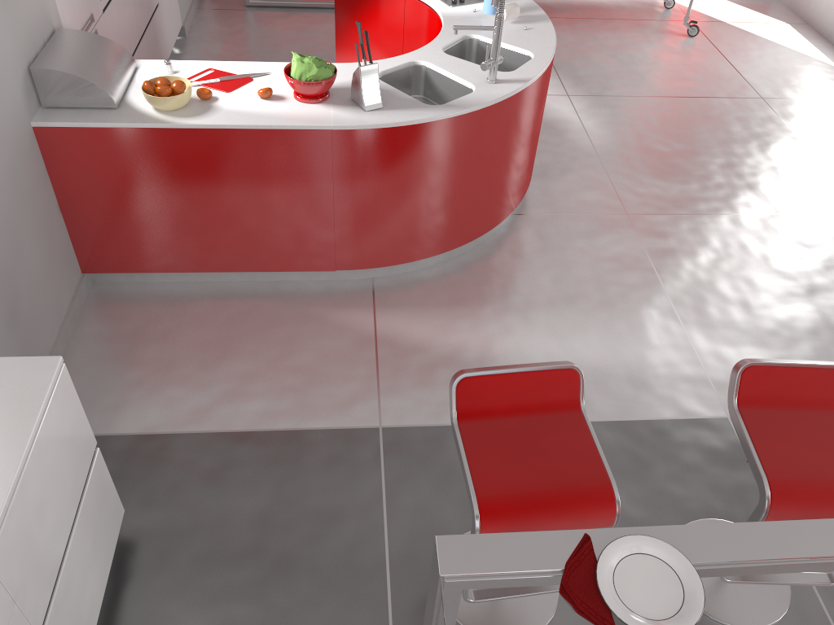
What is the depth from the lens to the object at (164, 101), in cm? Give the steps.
Edges: (143, 93), (191, 93)
Actual span across the view ~ 20.2 cm
Apparent span = 191 - 143 = 48 px
Focal length ~ 720 px
Distance from the camera = focal length * actual span / apparent span = 720 * 20.2 / 48 = 303.0 cm
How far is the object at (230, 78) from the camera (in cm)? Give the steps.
Edges: (192, 84), (269, 72)
Actual span across the view ~ 35.1 cm
Apparent span = sqrt((269 - 192)**2 + (84 - 72)**2) = 78 px
Distance from the camera = focal length * actual span / apparent span = 720 * 35.1 / 78 = 324.0 cm
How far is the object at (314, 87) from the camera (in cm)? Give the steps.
Edges: (283, 72), (337, 72)
Actual span across the view ~ 23.2 cm
Apparent span = 337 - 283 = 54 px
Distance from the camera = focal length * actual span / apparent span = 720 * 23.2 / 54 = 309.3 cm
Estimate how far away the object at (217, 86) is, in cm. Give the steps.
Edges: (189, 79), (252, 80)
Actual span across the view ~ 28.4 cm
Apparent span = sqrt((252 - 189)**2 + (80 - 79)**2) = 63 px
Distance from the camera = focal length * actual span / apparent span = 720 * 28.4 / 63 = 324.6 cm
